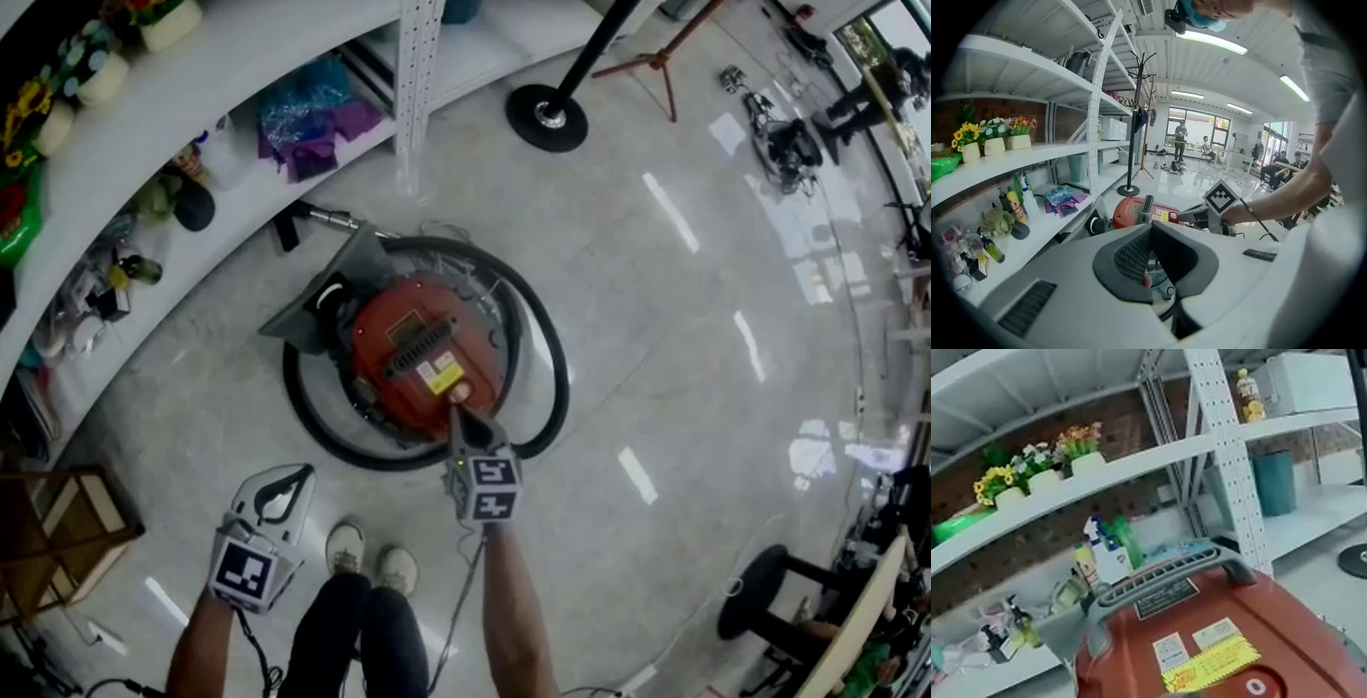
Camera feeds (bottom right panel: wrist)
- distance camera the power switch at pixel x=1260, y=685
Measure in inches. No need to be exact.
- 4 in
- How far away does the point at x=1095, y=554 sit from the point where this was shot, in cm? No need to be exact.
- 83 cm
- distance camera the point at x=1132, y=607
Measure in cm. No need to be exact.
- 22 cm
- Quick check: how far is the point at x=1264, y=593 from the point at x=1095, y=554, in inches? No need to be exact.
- 28 in
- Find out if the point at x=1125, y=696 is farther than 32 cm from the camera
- No
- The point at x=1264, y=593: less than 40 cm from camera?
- Yes
